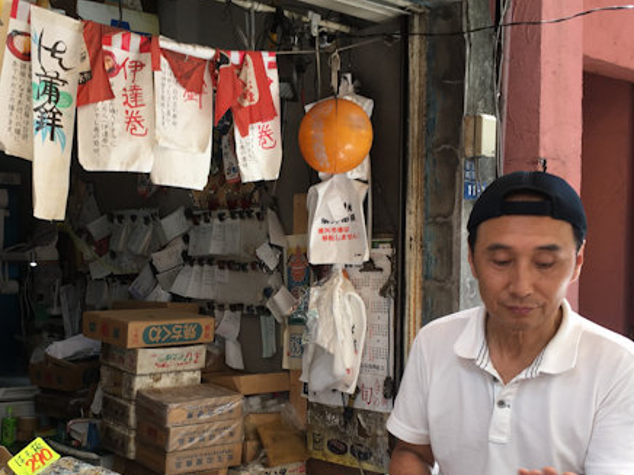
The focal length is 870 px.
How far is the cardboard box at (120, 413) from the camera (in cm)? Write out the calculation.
Opposite edges: (104, 393), (134, 429)
Physical size ≈ 30.9 cm
Apparent size = √((134 - 104)² + (429 - 393)²) = 47 px
Distance = focal length × physical size / apparent size = 870 × 30.9 / 47 = 572.0 cm
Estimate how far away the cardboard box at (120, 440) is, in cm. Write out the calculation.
Opposite edges: (102, 421), (134, 459)
Physical size ≈ 33.3 cm
Apparent size = √((134 - 102)² + (459 - 421)²) = 50 px
Distance = focal length × physical size / apparent size = 870 × 33.3 / 50 = 579.4 cm
